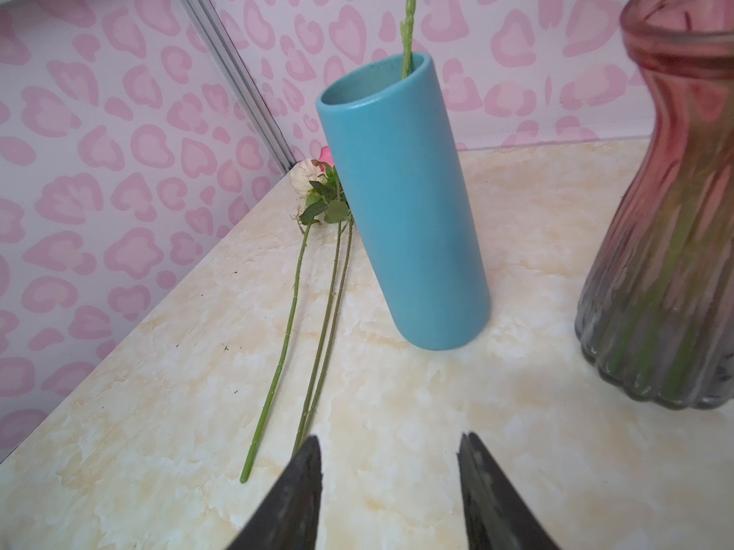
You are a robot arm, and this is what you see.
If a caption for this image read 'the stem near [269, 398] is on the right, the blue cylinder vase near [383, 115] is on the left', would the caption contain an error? Yes
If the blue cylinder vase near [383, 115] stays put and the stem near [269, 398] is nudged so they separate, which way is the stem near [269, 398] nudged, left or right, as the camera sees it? Left
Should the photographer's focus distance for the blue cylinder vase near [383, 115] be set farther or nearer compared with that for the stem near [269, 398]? Nearer
